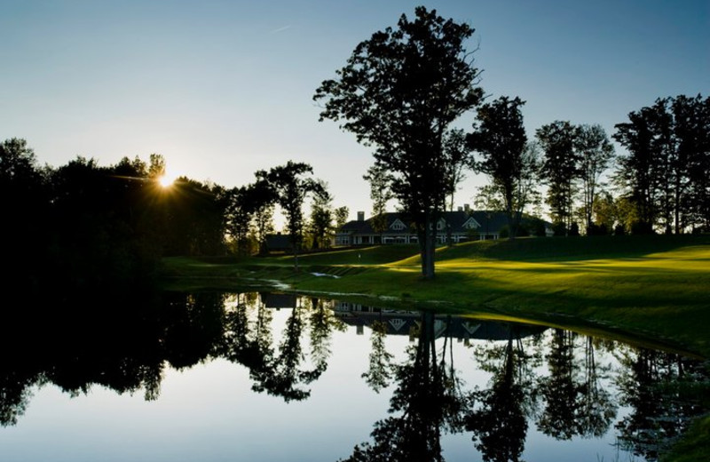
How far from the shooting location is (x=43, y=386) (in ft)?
61.6

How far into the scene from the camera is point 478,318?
3288cm

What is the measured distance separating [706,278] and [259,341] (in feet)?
87.9

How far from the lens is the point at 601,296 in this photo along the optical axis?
32.6 metres

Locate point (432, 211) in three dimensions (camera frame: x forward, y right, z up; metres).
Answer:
(51.25, 7.62, 1.96)

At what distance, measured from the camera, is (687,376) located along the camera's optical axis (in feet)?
56.7

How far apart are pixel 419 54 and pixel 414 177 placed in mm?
10231

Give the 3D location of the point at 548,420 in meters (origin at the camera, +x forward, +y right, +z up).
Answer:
(14.01, 5.18, -5.08)

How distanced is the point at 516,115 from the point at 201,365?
6510 cm

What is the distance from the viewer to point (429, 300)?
4284 centimetres

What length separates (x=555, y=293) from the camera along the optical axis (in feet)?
118

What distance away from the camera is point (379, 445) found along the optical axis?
12.6 m

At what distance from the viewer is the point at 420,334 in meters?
28.3

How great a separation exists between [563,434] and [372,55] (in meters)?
37.4

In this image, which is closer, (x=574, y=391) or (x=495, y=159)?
(x=574, y=391)

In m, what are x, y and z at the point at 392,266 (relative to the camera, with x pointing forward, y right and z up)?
(74.44, 5.37, -4.99)

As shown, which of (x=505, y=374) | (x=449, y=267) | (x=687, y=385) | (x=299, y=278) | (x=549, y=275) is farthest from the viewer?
(x=299, y=278)

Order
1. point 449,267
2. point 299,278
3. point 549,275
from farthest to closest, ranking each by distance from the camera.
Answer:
point 299,278, point 449,267, point 549,275

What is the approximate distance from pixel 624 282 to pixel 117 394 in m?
30.8

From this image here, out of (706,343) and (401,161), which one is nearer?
(706,343)

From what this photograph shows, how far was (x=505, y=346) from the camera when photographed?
79.2ft

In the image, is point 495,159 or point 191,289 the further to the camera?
point 495,159

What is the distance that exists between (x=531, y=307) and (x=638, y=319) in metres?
8.02
